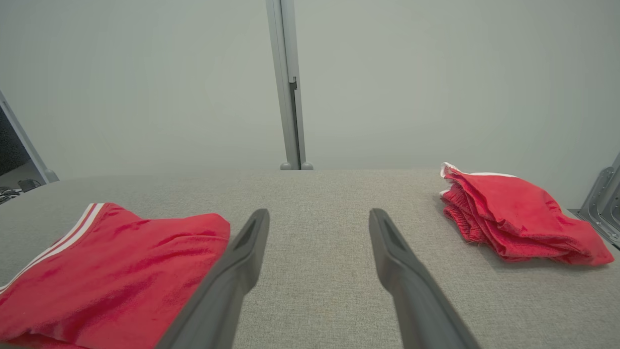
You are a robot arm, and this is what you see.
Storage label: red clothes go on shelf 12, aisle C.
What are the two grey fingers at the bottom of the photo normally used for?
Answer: They are normally used for gripping and picking up objects.
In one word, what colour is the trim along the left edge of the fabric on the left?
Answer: White
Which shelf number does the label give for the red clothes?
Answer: The label says the red clothes go on shelf 12.
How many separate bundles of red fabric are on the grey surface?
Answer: Two bundles
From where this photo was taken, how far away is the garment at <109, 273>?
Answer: About 22.2 centimetres.
